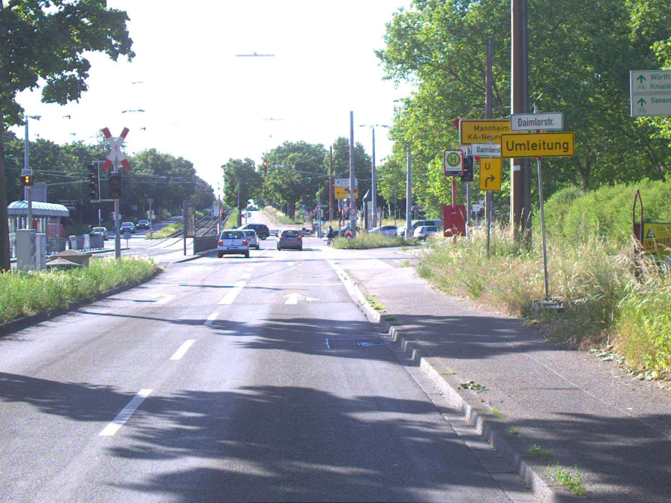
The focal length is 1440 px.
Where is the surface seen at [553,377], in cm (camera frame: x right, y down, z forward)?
(207, 119, 1369)

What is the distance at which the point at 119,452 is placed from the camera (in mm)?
9841

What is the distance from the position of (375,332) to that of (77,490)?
1287 cm

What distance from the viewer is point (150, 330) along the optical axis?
69.9 feet

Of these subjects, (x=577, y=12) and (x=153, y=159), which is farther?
(x=577, y=12)

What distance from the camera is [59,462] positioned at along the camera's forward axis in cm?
948

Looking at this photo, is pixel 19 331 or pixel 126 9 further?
pixel 126 9

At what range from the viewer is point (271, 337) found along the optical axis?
1982 cm

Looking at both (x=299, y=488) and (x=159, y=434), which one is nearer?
(x=299, y=488)

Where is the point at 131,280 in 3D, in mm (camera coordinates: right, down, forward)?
(-4913, 695, 34618)

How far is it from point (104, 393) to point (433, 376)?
3.60 meters

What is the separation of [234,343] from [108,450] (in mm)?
9062

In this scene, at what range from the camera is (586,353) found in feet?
51.7

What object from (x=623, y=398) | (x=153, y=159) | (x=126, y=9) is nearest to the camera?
(x=623, y=398)

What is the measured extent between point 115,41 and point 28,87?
1879 millimetres

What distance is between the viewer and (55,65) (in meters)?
26.2

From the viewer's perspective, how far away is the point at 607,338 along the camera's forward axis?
631 inches

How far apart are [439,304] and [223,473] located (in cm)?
1655

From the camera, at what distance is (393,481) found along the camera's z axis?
8899 mm

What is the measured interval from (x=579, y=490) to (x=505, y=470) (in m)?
1.41

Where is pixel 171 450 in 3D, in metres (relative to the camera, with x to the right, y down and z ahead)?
(-1.13, 1.37, 9.90)

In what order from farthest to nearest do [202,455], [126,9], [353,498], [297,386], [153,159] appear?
[153,159]
[126,9]
[297,386]
[202,455]
[353,498]

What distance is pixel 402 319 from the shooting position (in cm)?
2204
